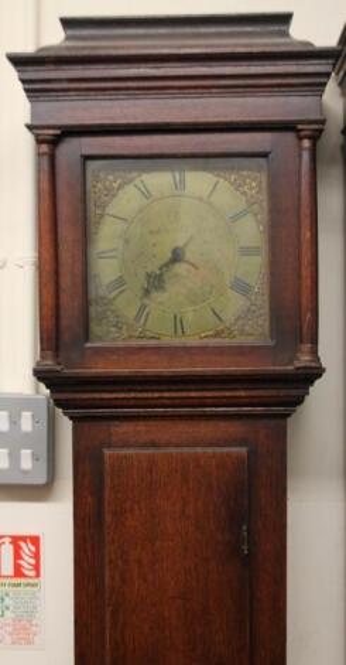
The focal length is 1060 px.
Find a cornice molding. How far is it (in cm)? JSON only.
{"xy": [175, 48], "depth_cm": 157.5}
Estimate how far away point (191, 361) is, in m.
1.615
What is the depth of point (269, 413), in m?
1.630
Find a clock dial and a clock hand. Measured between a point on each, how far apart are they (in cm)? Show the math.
Clock dial: at (178, 249), depth ≈ 163.1 cm
Clock hand: at (161, 270), depth ≈ 163.2 cm
Difference in the image plane ≈ 4.2 cm
Depth difference = 163.2 - 163.1 = 0.1 cm
Total distance = √(difference in the image plane² + depth difference²) = √(4.2² + 0.1²) = 4.2 cm
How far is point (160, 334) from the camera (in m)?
1.630
